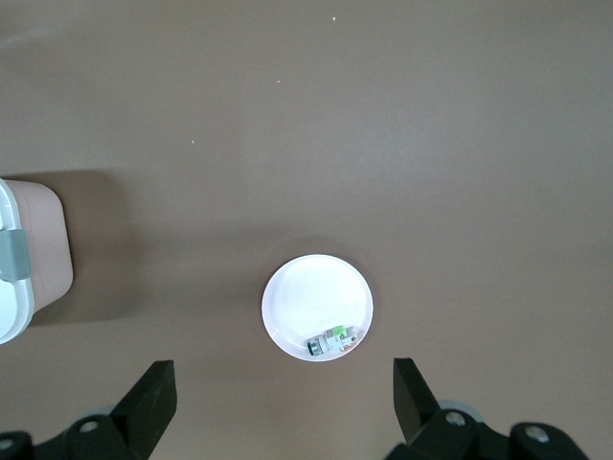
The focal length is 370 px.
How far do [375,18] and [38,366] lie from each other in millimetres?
818

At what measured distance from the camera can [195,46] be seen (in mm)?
579

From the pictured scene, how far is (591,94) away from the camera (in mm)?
583

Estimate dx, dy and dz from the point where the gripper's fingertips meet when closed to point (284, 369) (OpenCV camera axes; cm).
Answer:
(-3.1, 18.1, 48.3)

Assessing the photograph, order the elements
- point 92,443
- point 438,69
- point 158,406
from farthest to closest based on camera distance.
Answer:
point 438,69, point 158,406, point 92,443

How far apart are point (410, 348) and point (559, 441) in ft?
1.899

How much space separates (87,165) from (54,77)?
14.6cm

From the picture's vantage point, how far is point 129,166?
60.4 centimetres

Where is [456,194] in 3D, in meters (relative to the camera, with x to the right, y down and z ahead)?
(0.242, -0.061, 0.605)

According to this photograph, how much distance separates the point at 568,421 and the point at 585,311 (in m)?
0.202

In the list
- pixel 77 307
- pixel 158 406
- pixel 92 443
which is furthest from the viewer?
pixel 77 307

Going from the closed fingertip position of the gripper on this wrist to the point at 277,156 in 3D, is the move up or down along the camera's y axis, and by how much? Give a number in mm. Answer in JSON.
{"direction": "up", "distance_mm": 181}

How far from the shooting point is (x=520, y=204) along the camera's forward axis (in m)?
0.606

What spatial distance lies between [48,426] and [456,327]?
0.749 metres

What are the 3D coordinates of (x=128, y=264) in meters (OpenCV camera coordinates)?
(-0.305, 0.057, 0.625)

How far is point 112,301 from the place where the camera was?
633mm

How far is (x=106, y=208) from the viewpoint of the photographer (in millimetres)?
613

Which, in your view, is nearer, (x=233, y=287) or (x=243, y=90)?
(x=243, y=90)

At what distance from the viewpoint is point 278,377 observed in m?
0.649

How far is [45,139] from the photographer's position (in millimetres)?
599

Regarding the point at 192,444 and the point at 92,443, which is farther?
the point at 192,444

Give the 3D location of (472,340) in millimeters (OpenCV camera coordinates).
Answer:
(284, 189, 637)

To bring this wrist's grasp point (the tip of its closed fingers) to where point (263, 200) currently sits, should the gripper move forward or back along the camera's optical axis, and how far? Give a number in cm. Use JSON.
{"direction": "forward", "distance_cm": 44.6}

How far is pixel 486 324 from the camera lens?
0.633 m

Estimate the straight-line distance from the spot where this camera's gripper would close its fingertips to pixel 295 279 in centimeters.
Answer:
45.7

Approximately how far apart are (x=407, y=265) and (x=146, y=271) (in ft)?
1.449
